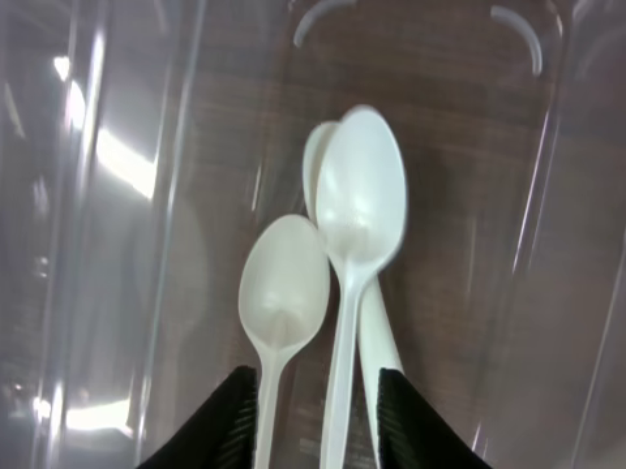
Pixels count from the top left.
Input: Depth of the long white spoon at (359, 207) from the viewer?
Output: 16.4 cm
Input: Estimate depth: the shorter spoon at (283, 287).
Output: 17.7 cm
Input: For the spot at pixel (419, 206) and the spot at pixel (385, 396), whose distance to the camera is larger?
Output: The spot at pixel (419, 206)
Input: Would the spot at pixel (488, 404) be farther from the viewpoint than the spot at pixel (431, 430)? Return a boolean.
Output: True
